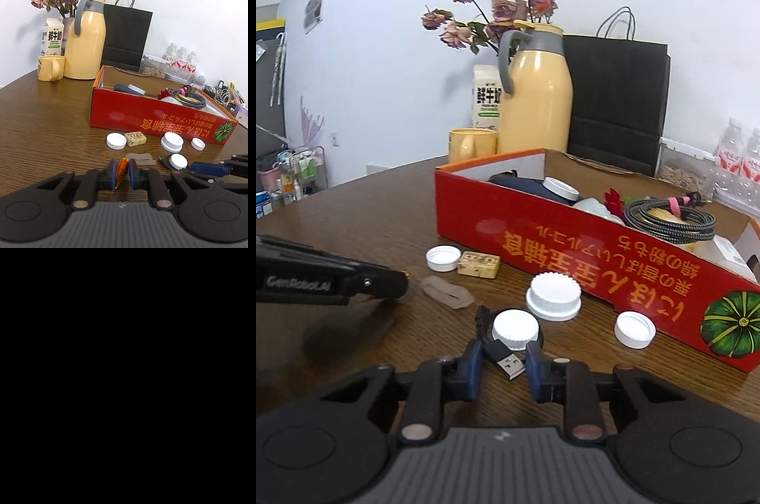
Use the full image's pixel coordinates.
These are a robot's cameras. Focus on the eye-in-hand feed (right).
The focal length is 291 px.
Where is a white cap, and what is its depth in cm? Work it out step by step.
Location: (515, 328)
Edges: (495, 316), (535, 340)
Apparent size = sqrt((535 - 495)^2 + (340 - 316)^2) = 47 px
True size ≈ 2.9 cm
Depth = focal length * true size / apparent size = 291 * 2.9 / 47 = 18.0 cm
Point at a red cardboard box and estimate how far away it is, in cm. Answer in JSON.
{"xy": [600, 255], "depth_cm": 19.8}
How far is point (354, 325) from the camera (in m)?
0.187
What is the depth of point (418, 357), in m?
0.170
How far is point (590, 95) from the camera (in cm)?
50.5
